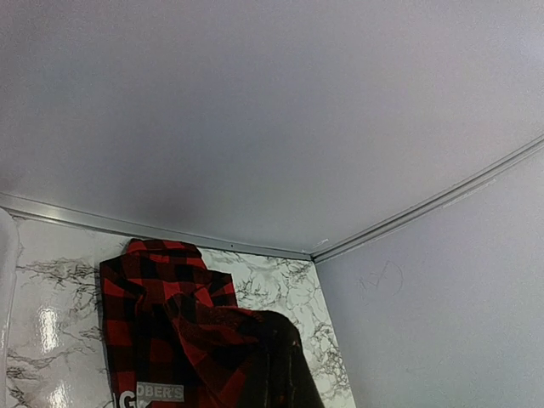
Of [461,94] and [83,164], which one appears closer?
[83,164]

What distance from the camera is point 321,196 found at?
570 millimetres

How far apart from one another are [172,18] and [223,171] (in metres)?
0.24

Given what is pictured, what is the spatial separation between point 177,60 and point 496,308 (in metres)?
0.88

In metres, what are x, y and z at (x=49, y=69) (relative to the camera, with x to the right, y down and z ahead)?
(-0.208, -0.128, 0.183)

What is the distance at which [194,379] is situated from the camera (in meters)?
0.38

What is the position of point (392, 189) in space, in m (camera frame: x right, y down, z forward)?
(0.267, -0.046, 0.631)

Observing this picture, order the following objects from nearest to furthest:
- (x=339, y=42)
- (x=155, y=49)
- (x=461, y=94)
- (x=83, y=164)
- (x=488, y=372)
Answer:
(x=155, y=49), (x=339, y=42), (x=83, y=164), (x=461, y=94), (x=488, y=372)

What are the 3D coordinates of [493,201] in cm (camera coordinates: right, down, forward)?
(61.9, -2.5, 66.1)

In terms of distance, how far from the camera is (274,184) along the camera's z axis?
1.567 feet

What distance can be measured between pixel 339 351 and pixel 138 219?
0.68m

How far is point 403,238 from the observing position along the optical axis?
2.667 ft

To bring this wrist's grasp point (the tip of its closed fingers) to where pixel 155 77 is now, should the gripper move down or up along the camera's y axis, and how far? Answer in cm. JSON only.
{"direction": "up", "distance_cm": 18.0}

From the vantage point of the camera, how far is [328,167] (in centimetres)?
47.2

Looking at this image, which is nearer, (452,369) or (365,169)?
(365,169)

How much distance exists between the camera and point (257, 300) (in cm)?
62.3

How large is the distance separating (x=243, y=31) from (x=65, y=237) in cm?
37.0

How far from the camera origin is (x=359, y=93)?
328 millimetres

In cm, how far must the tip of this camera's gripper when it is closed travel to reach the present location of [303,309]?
69.4

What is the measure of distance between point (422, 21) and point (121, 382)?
1.896 feet

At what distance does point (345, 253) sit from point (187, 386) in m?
0.67

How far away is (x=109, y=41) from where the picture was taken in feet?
0.61

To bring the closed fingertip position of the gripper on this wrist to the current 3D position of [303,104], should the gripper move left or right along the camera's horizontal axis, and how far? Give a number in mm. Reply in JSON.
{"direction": "right", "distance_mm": 30}

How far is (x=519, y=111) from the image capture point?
43.8cm

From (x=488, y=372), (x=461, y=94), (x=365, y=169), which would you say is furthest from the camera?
(x=488, y=372)

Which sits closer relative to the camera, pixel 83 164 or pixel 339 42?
pixel 339 42

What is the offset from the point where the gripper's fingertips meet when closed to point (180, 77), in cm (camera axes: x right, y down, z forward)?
(-9.5, -18.1, 15.5)
